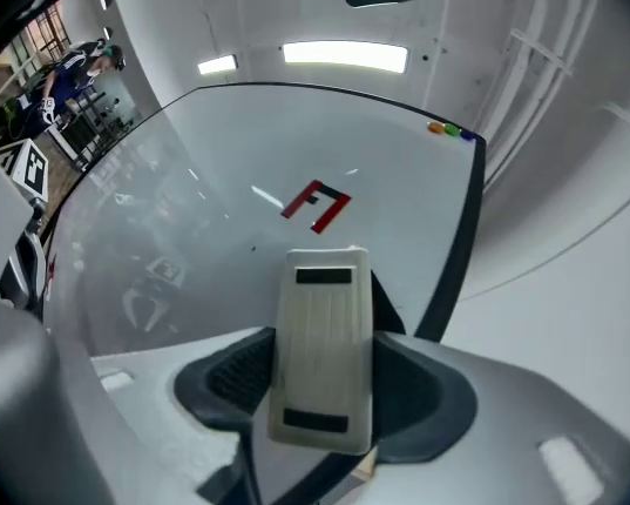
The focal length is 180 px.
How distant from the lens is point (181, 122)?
38.8 cm

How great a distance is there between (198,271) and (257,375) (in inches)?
5.00

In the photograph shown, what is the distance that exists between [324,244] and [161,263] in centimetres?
18.4

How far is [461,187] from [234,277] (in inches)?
11.71

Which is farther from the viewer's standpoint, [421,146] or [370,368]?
[421,146]

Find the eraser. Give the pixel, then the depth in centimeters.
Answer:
(324,330), 9.2 centimeters

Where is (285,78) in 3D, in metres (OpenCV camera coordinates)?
(-0.497, -2.724, 2.060)

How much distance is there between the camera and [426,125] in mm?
267

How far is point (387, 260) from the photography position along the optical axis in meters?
0.152

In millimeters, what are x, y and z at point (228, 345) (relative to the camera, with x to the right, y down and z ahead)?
(-37, 39, 67)

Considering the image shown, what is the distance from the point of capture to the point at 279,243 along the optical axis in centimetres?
16.6

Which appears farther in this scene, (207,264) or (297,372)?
(207,264)

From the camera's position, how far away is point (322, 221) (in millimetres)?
174

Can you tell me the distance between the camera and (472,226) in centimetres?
16.2

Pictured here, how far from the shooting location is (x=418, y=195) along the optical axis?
7.24 inches

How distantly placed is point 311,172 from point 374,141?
12.3 centimetres

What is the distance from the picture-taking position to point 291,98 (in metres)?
0.353

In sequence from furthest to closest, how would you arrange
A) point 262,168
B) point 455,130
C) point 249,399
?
1. point 455,130
2. point 262,168
3. point 249,399
